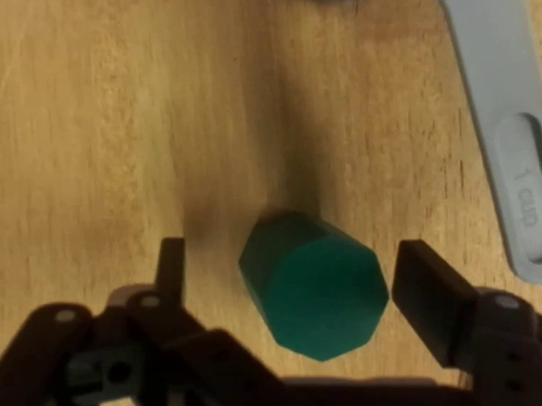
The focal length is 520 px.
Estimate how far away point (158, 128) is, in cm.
17.9
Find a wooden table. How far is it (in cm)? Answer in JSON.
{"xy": [61, 124], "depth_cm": 17.7}
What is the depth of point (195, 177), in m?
0.18
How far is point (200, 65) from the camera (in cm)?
17.7
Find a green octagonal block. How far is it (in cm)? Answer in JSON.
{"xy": [322, 297], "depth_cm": 15.1}
